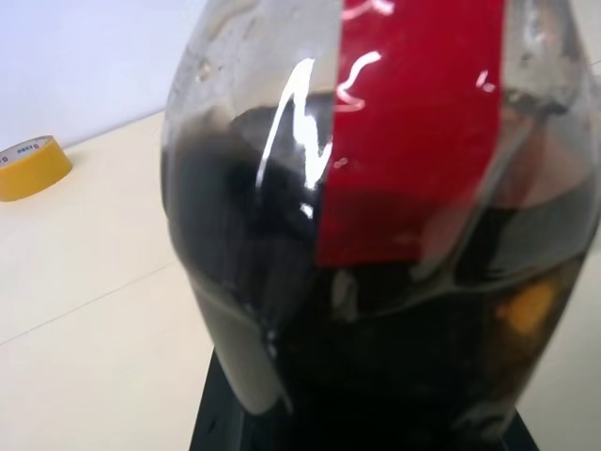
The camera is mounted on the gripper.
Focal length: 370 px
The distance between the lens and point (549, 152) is 0.129 m.
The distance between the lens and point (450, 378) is 0.080 m.
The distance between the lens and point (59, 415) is 0.162 m.
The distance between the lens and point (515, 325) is 0.090 m.
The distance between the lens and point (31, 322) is 0.220 m.
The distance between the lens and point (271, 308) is 0.093 m.
